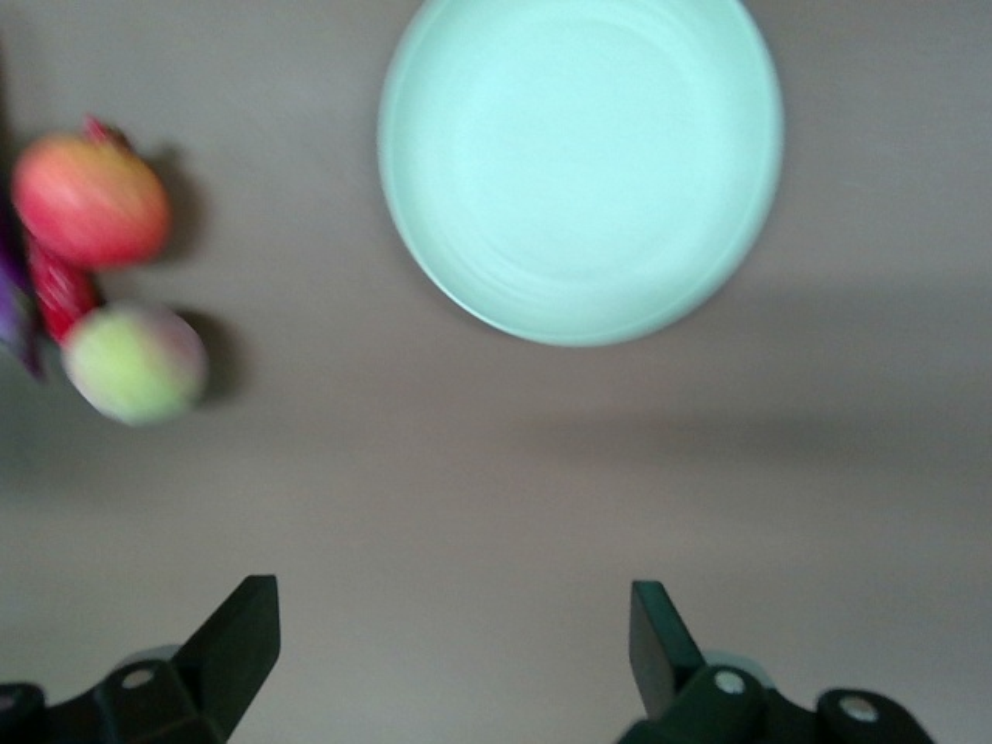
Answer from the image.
Hand placement for shoving the fruit near (x=90, y=200) away from the gripper: left or right side of it, from the camera's view?

right

To back off from the fruit near (x=90, y=200), should the gripper head right or left in the camera's view?

right

